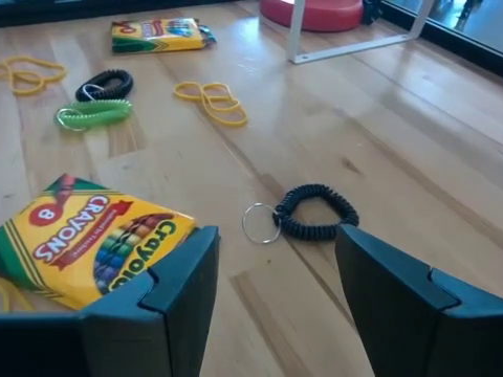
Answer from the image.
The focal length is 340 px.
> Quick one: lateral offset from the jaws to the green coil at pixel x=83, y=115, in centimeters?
14.7 cm left.
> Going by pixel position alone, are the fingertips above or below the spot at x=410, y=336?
Above.
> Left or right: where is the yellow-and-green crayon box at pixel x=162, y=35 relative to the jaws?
Left.
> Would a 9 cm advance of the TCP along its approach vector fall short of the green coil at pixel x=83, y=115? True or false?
True.
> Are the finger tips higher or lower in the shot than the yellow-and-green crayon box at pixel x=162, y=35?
Lower.
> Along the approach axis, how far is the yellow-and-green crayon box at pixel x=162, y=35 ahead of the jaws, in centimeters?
32.4 cm.
